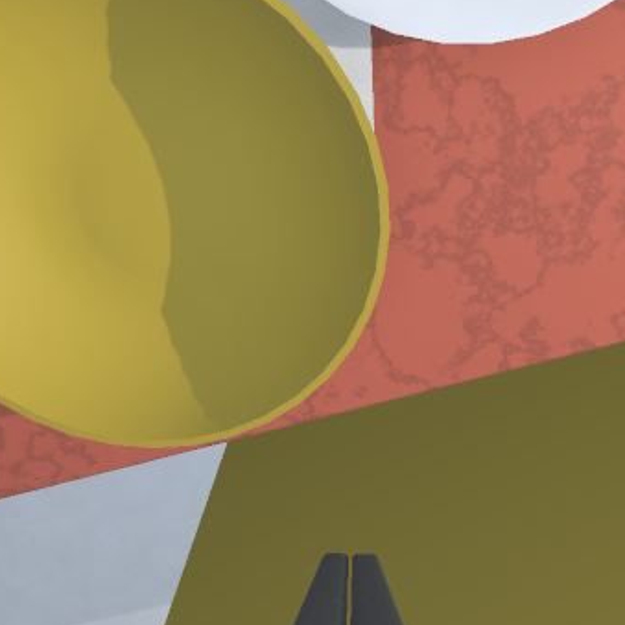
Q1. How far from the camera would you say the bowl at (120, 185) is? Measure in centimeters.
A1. Approximately 23 centimeters

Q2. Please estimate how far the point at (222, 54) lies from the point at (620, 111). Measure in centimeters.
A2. Approximately 14 centimeters

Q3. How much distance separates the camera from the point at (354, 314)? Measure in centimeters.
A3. Approximately 20 centimeters

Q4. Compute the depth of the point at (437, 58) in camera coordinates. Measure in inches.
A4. Approximately 8 inches

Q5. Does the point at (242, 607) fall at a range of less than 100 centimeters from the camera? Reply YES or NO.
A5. YES

